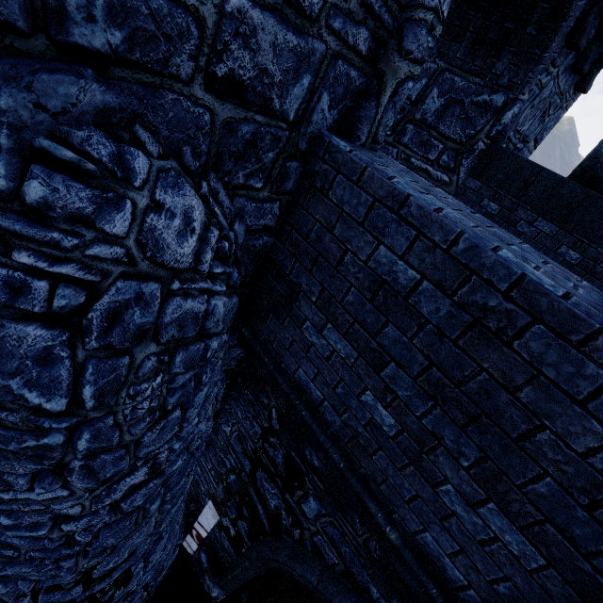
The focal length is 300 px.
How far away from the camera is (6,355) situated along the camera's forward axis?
184cm

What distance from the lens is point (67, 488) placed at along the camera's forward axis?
2695 millimetres

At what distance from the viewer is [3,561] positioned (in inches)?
129

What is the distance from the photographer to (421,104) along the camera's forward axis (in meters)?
5.42

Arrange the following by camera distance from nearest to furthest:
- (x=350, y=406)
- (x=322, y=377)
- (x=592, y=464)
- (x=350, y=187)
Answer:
(x=592, y=464) → (x=350, y=187) → (x=350, y=406) → (x=322, y=377)

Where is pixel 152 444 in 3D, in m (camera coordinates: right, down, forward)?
(-1.50, 1.43, 3.03)

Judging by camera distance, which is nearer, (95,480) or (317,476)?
(95,480)

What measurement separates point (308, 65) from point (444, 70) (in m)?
4.24

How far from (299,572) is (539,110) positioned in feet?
29.2

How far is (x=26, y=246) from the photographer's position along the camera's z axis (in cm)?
172

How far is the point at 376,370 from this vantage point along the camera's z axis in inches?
108

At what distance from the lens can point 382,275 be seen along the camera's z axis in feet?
8.32

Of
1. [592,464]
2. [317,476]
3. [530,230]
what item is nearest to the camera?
[592,464]

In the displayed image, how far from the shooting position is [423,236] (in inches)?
88.4

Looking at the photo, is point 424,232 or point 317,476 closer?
point 424,232

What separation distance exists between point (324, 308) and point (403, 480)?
5.67ft

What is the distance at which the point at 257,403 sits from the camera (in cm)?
517

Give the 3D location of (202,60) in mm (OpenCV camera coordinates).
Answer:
(-608, -1471, 1843)

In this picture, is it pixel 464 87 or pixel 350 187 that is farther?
pixel 464 87

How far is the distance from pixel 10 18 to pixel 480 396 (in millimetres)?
3291

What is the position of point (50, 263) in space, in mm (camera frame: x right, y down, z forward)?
(-1483, -225, 1780)

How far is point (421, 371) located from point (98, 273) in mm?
2422

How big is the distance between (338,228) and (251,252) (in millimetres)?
1069
